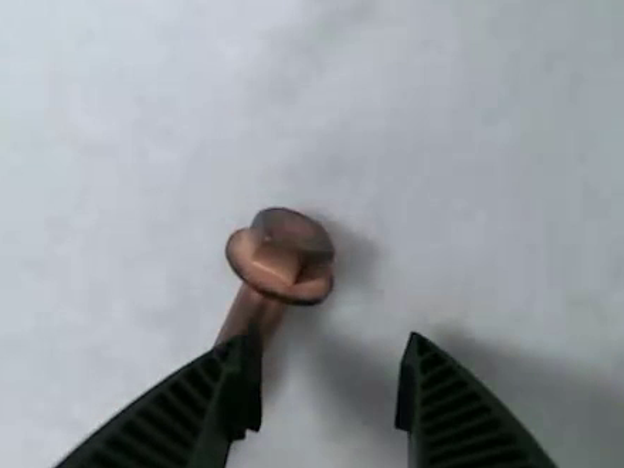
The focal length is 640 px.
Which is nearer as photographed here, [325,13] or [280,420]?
[325,13]

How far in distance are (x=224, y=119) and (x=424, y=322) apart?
0.196ft

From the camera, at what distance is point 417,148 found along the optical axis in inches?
4.95

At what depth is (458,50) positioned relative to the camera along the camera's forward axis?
11.9 cm

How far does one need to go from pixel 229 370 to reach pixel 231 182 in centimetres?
4.1

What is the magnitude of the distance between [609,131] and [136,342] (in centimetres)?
11.2

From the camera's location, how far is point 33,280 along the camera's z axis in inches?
6.13

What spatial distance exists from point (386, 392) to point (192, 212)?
0.060 m

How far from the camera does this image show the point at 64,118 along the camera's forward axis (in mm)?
140

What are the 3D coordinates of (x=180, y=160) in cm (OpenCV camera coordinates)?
(-2.8, -1.6, 13.7)

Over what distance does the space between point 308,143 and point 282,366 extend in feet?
0.173

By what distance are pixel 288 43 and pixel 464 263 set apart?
0.182ft

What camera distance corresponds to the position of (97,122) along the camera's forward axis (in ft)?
0.456

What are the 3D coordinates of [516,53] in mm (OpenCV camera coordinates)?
(36, -32, 117)

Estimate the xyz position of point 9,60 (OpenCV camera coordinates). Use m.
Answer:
(-0.065, -0.037, 0.139)

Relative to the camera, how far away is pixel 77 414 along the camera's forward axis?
16.6 cm

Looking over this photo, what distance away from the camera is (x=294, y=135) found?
5.12 inches

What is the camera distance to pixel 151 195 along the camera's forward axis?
0.142 meters

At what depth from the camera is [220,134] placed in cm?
13.3
